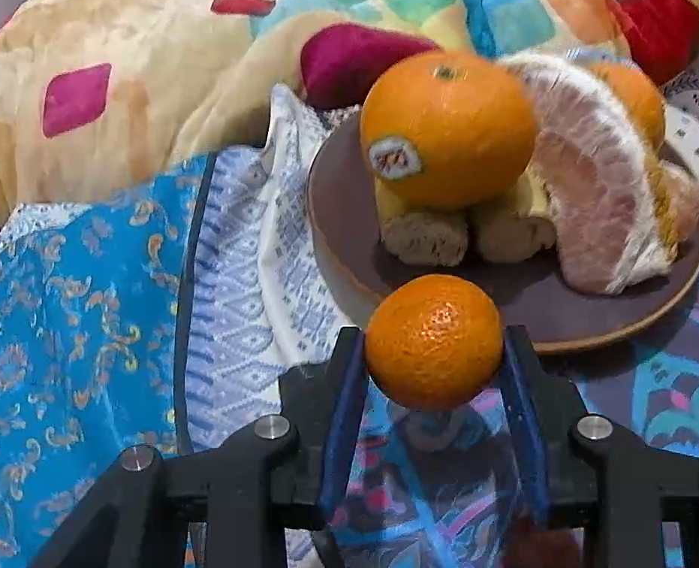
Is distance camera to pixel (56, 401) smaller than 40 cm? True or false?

true

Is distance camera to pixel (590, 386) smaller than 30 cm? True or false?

true

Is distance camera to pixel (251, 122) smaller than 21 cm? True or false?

false

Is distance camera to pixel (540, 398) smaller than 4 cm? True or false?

false

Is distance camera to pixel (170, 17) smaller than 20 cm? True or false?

false

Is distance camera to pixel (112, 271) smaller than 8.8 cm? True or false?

false

